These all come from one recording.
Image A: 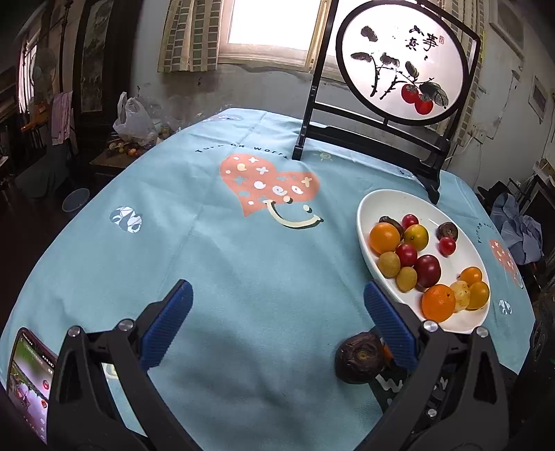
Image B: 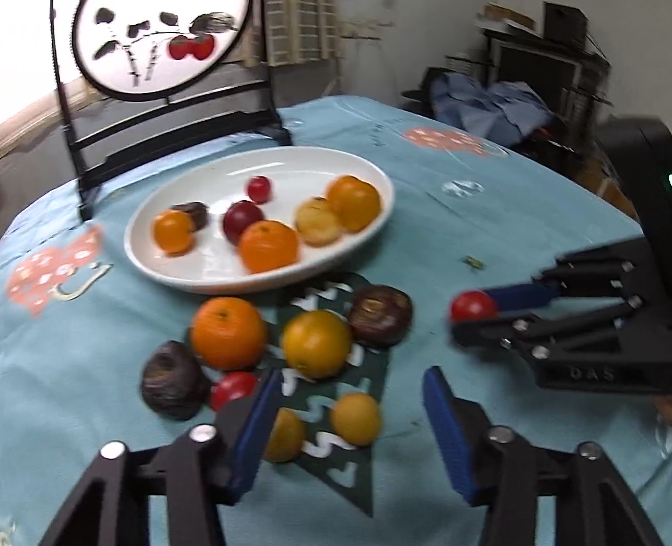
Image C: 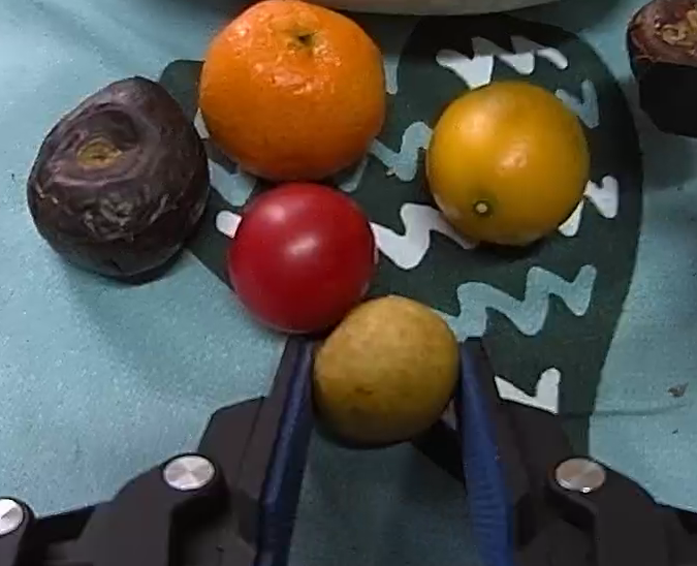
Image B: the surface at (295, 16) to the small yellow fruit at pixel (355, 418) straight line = 108.0 centimeters
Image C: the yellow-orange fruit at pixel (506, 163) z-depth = 12.8 centimeters
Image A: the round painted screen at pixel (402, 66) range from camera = 29.7 centimeters
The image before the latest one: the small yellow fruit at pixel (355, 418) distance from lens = 14.1 centimeters
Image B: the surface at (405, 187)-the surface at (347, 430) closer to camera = the surface at (347, 430)
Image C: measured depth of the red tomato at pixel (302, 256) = 12.2 centimeters
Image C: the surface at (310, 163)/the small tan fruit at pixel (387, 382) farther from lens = the surface at (310, 163)
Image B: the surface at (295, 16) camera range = 76.3 centimeters
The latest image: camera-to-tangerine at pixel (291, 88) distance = 13.2 centimeters
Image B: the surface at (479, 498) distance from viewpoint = 5.6 centimeters
